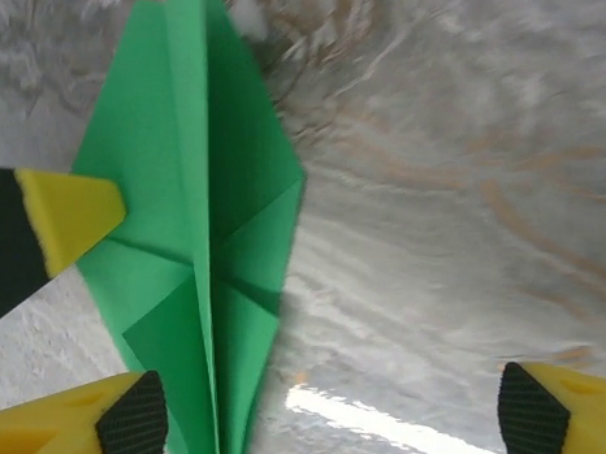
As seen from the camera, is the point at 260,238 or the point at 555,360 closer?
the point at 555,360

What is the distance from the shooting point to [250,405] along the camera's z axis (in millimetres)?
178

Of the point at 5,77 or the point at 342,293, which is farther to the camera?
the point at 5,77

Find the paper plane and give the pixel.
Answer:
(195,225)

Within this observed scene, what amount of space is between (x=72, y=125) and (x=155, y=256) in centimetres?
8.9

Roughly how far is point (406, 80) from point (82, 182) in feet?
0.372

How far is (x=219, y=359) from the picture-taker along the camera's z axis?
182mm

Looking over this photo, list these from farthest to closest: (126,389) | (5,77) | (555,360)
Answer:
(5,77)
(555,360)
(126,389)

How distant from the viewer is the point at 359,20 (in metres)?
0.158

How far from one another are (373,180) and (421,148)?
0.70 inches

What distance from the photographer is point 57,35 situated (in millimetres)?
240

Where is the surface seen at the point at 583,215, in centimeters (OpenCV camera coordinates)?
(7.2, -0.3, 12.7)

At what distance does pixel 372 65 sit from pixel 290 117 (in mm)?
33

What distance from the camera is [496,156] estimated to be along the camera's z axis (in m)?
0.137

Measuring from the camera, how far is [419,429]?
0.496ft

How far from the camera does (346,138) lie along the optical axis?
162 mm

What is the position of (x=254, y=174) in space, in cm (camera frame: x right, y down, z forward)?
(-1.7, -1.8, 17.5)

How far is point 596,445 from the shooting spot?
0.063m
